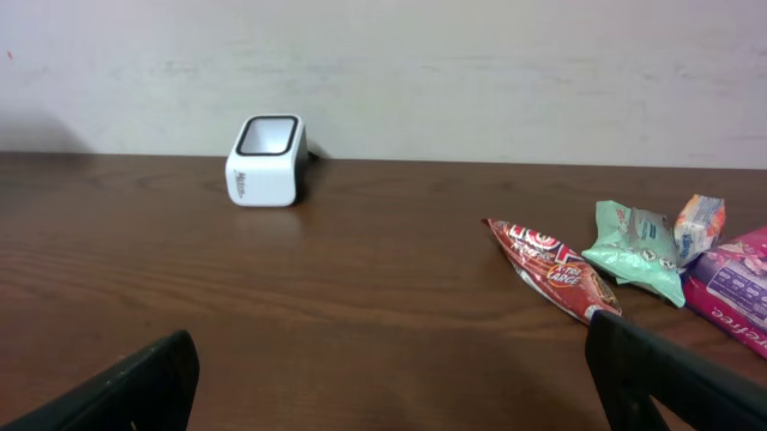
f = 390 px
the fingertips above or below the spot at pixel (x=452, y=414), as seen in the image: above
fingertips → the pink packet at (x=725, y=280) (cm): 33.4
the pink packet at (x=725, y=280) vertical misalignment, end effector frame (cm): 9.8 down
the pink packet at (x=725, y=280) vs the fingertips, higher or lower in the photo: higher
